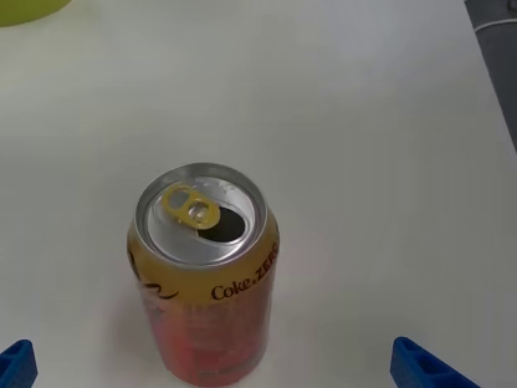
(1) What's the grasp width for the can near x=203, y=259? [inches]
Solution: 2.4 inches
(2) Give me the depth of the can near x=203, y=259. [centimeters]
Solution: 18.9 centimeters
